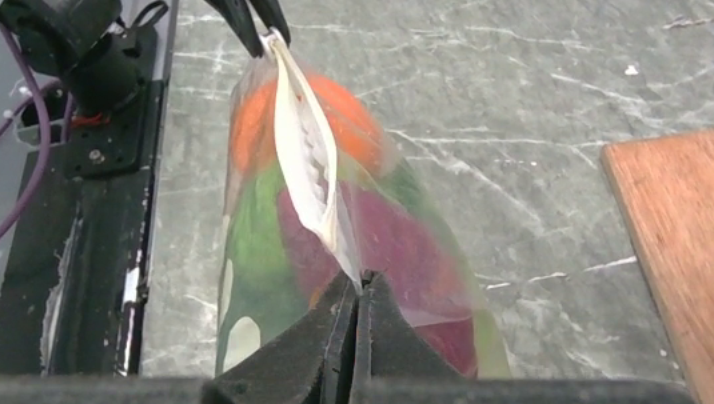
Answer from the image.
1. Need depth of point (614,286) from the camera.
A) 20 cm
B) 40 cm
C) 78 cm
B)
2. Estimate the camera's range to point (28,306).
A) 47 cm
B) 97 cm
A)
3. Estimate the distance from the camera to point (239,44).
A) 173 cm
B) 103 cm
C) 62 cm
D) 289 cm
C)
4. Tell me: point (409,120) or point (99,336), which is nearer the camera?
A) point (409,120)
B) point (99,336)
B)
